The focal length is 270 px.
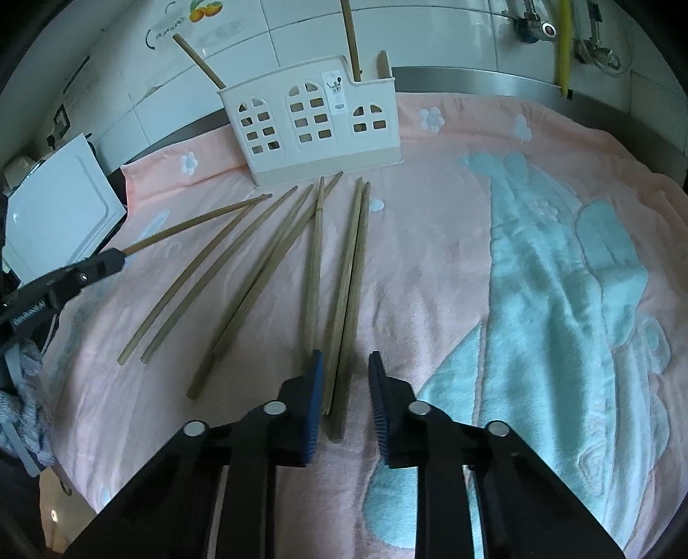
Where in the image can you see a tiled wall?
[300,47]

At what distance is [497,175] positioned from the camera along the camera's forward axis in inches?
9.49

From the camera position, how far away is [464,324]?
139 mm

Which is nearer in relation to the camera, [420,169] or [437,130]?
[420,169]

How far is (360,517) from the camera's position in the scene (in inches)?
3.35

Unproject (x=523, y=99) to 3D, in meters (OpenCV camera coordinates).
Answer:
(0.264, -0.283, 0.241)

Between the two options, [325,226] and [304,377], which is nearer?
[304,377]

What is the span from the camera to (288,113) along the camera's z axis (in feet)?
0.766

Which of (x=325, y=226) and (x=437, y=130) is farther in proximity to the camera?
(x=437, y=130)

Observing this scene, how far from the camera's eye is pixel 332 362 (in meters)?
0.138

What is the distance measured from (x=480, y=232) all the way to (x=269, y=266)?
0.553 feet

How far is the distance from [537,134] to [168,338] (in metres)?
0.522

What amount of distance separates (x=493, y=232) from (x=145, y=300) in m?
0.325

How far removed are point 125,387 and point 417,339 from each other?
0.737ft

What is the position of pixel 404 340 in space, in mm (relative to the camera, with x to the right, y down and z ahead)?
(33, 26, 140)

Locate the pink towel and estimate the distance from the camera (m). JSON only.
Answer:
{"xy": [430, 224], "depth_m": 0.201}

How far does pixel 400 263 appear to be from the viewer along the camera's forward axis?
0.585ft

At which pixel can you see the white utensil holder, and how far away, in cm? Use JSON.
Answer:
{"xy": [318, 125], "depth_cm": 24.6}

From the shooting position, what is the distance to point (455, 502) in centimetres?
4.1

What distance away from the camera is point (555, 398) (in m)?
0.095
